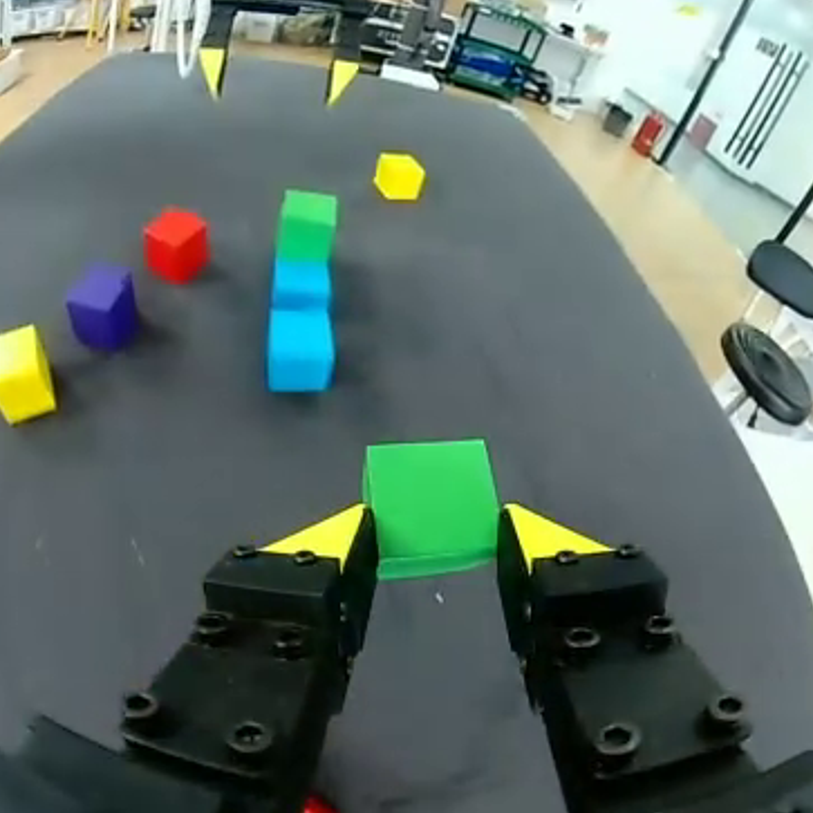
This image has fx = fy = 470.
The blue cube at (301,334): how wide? Approximately 0.032 m.
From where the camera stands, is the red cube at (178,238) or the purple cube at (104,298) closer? The purple cube.
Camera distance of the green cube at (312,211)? Approximately 0.245 m.
